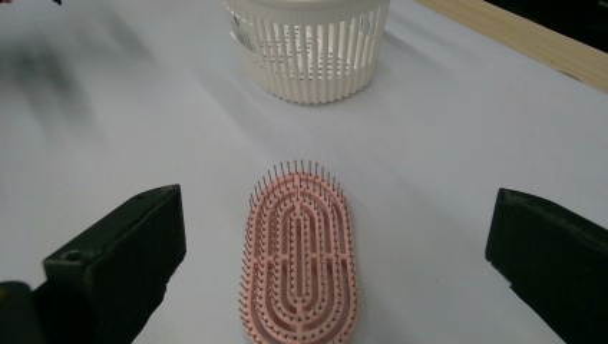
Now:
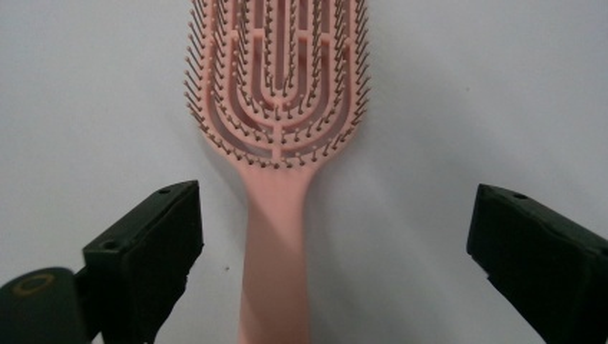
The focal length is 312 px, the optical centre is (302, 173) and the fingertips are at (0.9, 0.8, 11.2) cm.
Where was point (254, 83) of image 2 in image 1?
[282, 293]
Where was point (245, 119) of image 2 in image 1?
[277, 321]
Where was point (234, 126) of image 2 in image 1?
[269, 327]
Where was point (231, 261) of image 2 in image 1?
out of view
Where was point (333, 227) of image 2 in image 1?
out of view
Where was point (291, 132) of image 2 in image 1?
[309, 330]
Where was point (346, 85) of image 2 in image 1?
[345, 288]
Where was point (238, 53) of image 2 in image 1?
[272, 272]
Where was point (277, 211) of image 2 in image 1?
out of view
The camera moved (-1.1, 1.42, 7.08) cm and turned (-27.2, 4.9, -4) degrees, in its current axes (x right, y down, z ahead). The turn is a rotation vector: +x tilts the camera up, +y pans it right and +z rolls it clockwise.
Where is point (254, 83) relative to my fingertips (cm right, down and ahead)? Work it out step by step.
Match in image 1: (282, 293)
Lens distortion: small
Without the rotation = (282, 293) rotated by (27.2, -4.9, 4) degrees = (254, 137)
Parallax in y = 137 - 83 = 54 px
Pixels from centre = 137 - 173 = -36 px
Depth = (focal length × move down - pixels from centre × move ahead) / parallax = (312 × 1.42 - (-36) × 7.08) / 54 = (443.04 - (-254.88)) / 54 = 697.92 / 54 = 12.9 cm
Right of the camera = (x - centre x) × depth / focal length = (254 - 302) × 12.9 / 312 = -2.0 cm
Down from the camera = (y - centre y) × depth / focal length = (83 - 173) × 12.9 / 312 = -3.7 cm
From the fingertips = (right, down, depth) - fingertips = (-2.0, -3.7, 12.9) - (0.9, 0.8, 11.2) = (-2.9, -4.5, 1.7) cm
Would closing now pinch that exact spot? no
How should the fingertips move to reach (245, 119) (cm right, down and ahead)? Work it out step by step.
Match in image 1: (277, 321)
Lens distortion: small
Without the rotation = (277, 321) rotated by (27.2, -4.9, 4) degrees = (249, 161)
Parallax in y = 161 - 119 = 42 px
Pixels from centre = 161 - 173 = -12 px
Depth = (focal length × move down - pixels from centre × move ahead) / parallax = (312 × 1.42 - (-12) × 7.08) / 42 = (443.04 - (-84.96)) / 42 = 528 / 42 = 12.6 cm
Right of the camera = (x - centre x) × depth / focal length = (245 - 302) × 12.6 / 312 = -2.3 cm
Down from the camera = (y - centre y) × depth / focal length = (119 - 173) × 12.6 / 312 = -2.2 cm
From the fingertips = (right, down, depth) - fingertips = (-2.3, -2.2, 12.6) - (0.9, 0.8, 11.2) = (-3.2, -3.0, 1.4) cm
Would closing now pinch that exact spot? no
